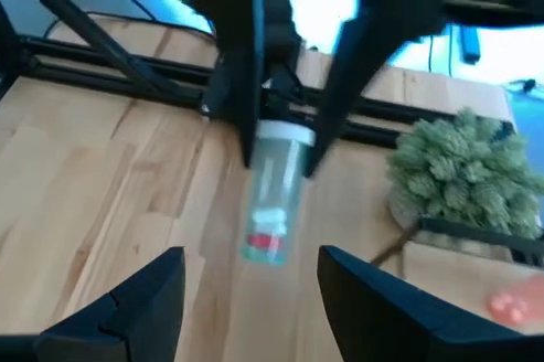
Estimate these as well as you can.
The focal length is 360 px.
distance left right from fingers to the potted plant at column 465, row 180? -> 8.8 in right
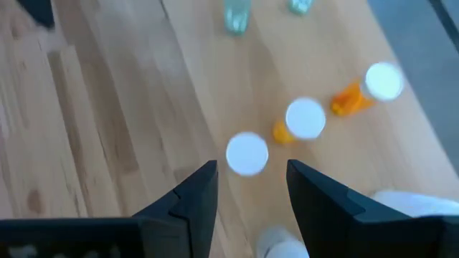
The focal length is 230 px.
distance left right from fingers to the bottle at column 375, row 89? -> 3.3 in right
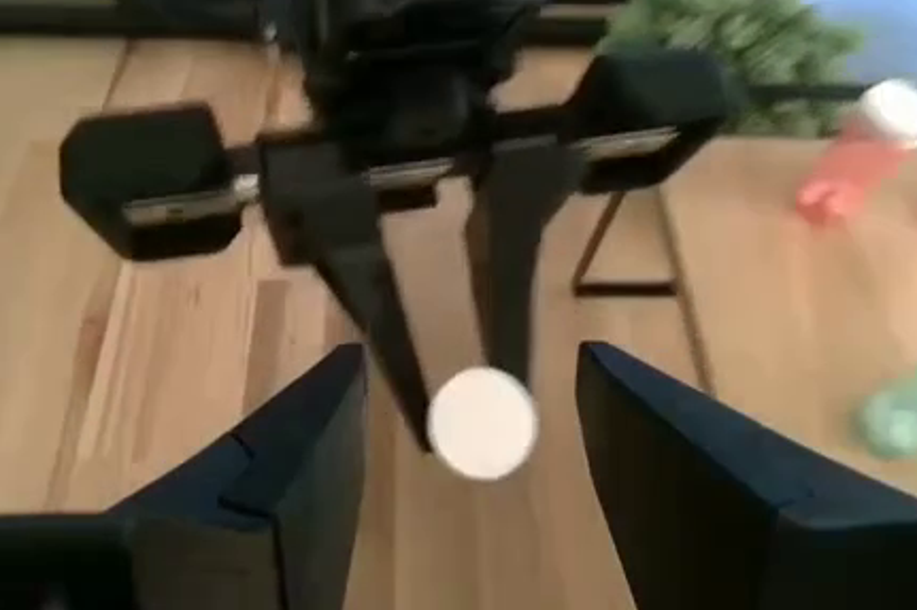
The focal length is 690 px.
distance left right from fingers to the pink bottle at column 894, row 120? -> 6.5 in right
